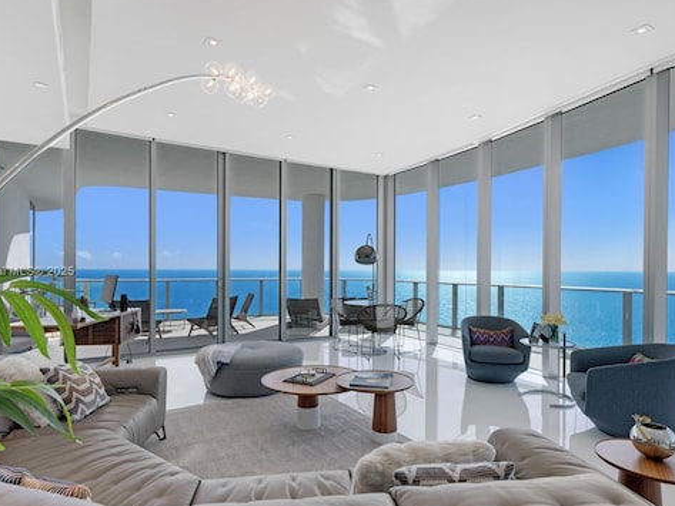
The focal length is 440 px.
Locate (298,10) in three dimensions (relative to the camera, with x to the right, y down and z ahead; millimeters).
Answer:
(-266, -1699, 3155)

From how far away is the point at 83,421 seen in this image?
2520 millimetres

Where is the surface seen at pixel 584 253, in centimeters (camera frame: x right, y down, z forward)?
(287, 0, 499)

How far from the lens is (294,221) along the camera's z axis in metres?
7.69

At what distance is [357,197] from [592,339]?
4.81 meters

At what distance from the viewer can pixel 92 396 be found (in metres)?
2.67

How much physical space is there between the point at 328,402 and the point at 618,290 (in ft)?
11.6

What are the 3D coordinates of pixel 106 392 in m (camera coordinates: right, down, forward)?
(-1.56, 0.95, 2.96)

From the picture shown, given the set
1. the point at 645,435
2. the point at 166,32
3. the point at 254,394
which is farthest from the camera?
the point at 254,394

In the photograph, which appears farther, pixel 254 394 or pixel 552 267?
pixel 552 267

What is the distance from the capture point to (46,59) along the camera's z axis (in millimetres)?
3305

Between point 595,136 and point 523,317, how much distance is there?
2433 mm

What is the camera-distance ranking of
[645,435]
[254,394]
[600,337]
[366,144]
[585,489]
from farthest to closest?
[366,144] → [600,337] → [254,394] → [645,435] → [585,489]

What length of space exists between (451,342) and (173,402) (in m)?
4.72

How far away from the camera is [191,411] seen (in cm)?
390

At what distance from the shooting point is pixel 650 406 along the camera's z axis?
10.1 ft

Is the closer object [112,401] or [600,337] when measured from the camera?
[112,401]

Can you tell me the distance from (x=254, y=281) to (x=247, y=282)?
132 millimetres

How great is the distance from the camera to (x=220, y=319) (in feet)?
22.8

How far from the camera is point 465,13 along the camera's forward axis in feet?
10.3

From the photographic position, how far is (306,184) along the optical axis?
7893mm

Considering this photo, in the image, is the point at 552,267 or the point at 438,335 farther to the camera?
the point at 438,335

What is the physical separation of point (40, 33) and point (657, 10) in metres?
4.21
